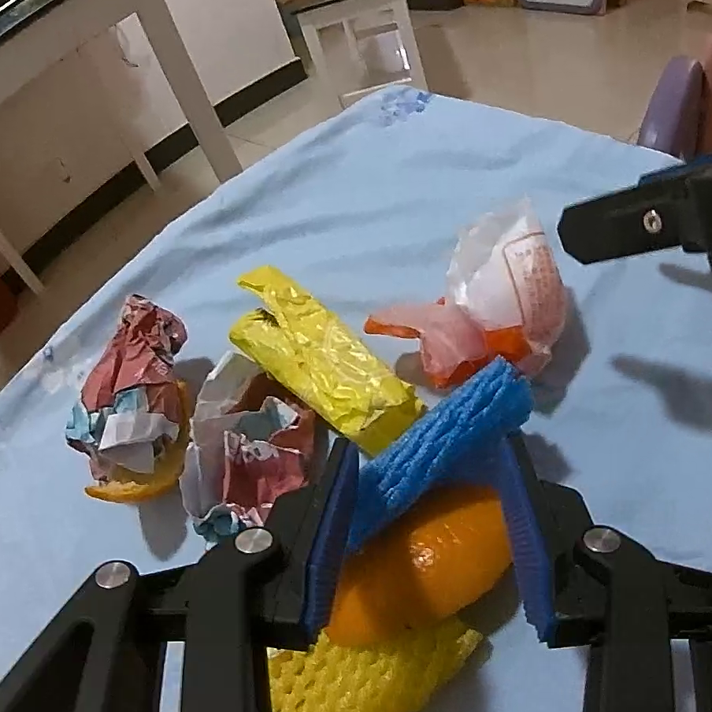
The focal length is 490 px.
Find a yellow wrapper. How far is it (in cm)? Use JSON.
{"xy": [324, 357], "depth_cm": 16.0}
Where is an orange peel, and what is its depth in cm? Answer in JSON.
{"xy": [418, 570], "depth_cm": 11.1}
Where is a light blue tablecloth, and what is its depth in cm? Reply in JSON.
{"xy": [347, 176], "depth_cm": 28.2}
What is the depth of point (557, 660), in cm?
10.8
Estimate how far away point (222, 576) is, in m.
0.065
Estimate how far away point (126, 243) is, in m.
1.356
